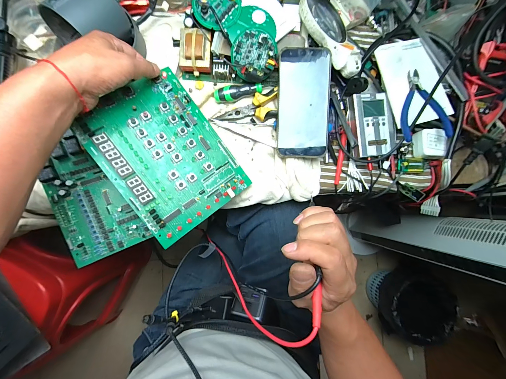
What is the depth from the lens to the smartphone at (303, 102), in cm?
34.9
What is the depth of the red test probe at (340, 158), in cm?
38.7
